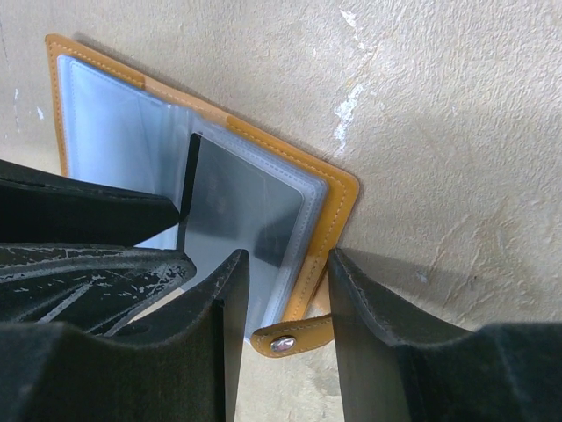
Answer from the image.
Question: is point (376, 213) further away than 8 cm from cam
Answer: Yes

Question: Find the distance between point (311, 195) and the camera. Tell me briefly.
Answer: About 13.8 cm from the camera.

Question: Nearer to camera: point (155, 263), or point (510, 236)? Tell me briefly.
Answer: Going with point (510, 236).

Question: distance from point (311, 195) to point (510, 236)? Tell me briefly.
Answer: approx 6.5 cm

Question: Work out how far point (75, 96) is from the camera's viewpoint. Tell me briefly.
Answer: I'd estimate 18.9 cm.

